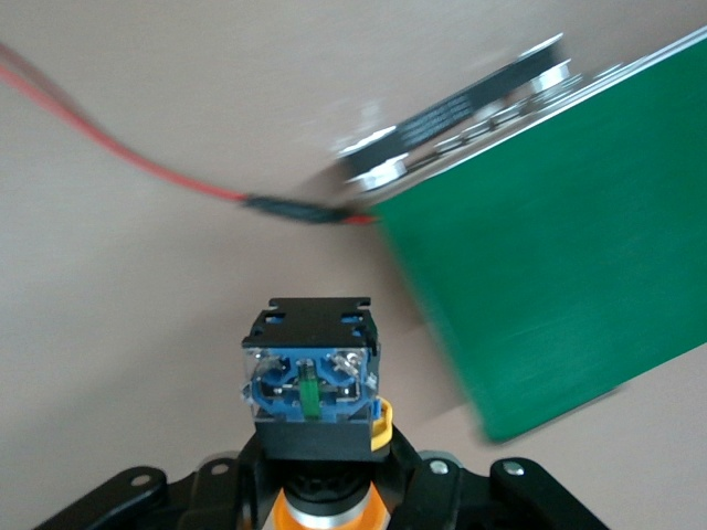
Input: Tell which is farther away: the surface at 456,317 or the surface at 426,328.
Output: The surface at 426,328
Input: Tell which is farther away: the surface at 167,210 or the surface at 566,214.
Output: The surface at 167,210
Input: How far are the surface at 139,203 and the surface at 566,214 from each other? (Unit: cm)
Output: Approx. 22.4 cm
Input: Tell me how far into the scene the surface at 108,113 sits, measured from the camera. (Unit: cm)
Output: Approx. 22.5 cm
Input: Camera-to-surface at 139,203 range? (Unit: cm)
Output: Approx. 24.0 cm
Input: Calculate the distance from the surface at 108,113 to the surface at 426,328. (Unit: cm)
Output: Approx. 22.4 cm
